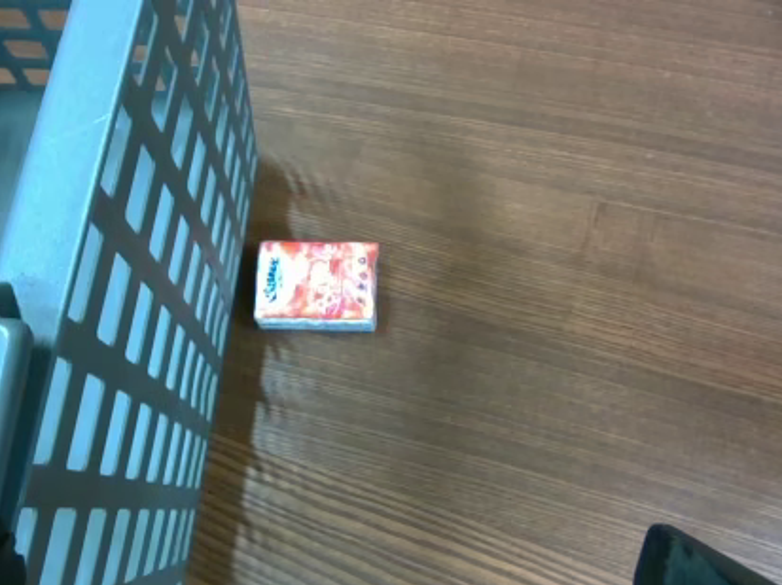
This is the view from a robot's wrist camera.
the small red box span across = 3 inches
